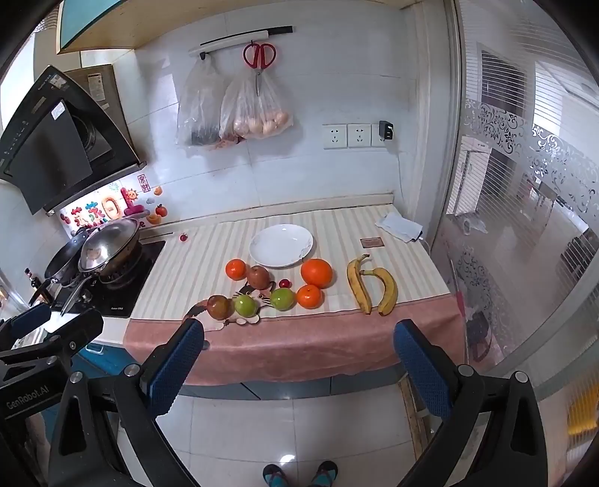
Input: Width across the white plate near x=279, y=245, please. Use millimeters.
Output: To fit around the white plate near x=279, y=245, the fingers should spread 208 millimeters.
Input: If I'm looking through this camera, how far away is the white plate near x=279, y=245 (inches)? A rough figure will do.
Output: The distance from the camera to the white plate near x=279, y=245 is 31 inches.
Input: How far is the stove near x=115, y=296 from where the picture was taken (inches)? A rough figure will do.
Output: The depth of the stove near x=115, y=296 is 26 inches.
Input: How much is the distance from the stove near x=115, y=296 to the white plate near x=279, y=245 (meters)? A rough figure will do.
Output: Going straight from the stove near x=115, y=296 to the white plate near x=279, y=245 covers 0.67 meters.
